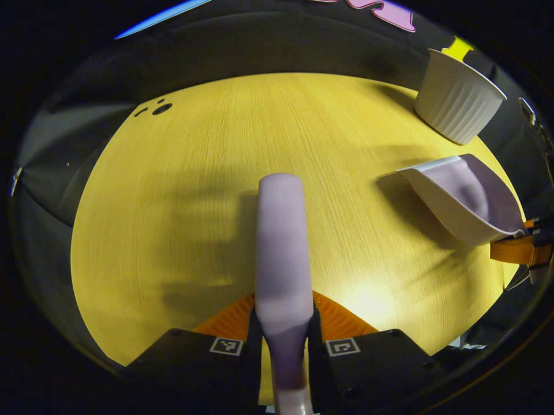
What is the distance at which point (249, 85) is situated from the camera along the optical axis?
0.341 m

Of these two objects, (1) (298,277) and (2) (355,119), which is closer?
(1) (298,277)

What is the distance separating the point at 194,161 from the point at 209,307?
20.0 cm

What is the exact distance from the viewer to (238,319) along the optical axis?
0.295 feet

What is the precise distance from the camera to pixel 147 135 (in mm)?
271

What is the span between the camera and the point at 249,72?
0.377 m

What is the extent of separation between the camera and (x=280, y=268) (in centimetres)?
10.7

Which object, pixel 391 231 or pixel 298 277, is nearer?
pixel 298 277

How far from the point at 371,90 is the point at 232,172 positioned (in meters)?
0.442

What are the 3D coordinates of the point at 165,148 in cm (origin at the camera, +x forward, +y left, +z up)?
(24.4, 17.9, 10.8)

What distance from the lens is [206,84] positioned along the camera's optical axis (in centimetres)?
37.3

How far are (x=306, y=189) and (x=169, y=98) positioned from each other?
0.483 meters

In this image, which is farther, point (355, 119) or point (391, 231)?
point (355, 119)

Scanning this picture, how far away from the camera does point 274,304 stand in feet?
0.315

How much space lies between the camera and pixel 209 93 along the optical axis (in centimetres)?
33.4

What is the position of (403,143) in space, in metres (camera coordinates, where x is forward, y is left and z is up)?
(0.239, -0.211, 0.124)

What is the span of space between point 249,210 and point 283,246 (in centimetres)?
8.3
